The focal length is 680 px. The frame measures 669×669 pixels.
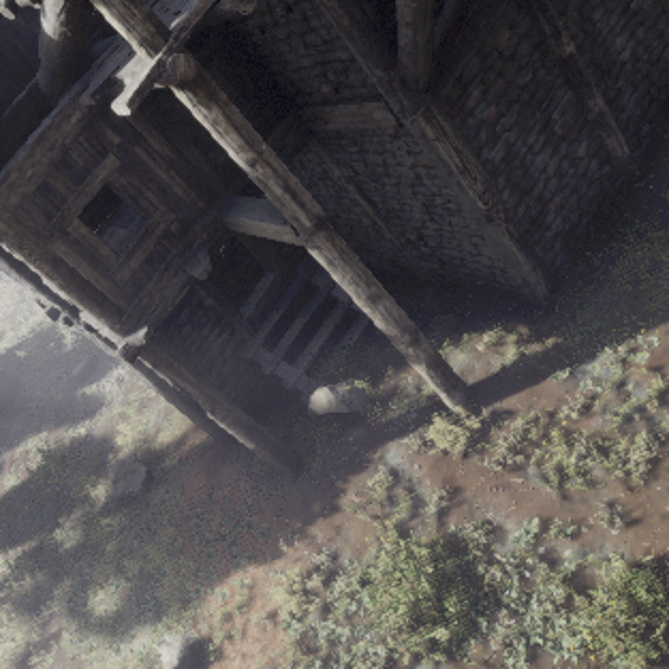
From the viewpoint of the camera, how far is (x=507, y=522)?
987cm

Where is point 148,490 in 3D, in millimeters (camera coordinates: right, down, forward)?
(-4329, 3568, 15479)

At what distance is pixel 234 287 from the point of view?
16.8 meters

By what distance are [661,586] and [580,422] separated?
2.61m

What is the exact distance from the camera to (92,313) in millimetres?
10030

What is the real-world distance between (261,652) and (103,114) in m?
8.61

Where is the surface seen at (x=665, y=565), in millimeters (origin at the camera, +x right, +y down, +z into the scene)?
(3738, 2625, 8339)

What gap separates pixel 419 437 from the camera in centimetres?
1176

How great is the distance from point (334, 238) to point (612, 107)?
5740 mm

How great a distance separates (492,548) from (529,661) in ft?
5.04

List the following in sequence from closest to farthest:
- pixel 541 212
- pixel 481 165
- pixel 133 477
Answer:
1. pixel 481 165
2. pixel 541 212
3. pixel 133 477

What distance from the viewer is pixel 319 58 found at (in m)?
9.62

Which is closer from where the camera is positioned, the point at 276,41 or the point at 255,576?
the point at 276,41

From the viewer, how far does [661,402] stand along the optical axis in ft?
31.3

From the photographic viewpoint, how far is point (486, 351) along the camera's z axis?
1197cm

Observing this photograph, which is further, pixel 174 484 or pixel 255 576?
pixel 174 484

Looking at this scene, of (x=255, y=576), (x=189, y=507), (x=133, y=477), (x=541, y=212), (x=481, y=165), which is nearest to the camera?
(x=481, y=165)

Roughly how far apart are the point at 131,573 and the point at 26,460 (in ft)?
27.3

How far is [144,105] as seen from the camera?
9726 mm

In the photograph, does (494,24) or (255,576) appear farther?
(255,576)

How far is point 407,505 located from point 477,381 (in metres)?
2.39

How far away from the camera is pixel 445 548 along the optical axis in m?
10.0

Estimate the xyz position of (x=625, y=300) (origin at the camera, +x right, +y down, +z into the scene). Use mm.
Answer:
(4345, -543, 10873)
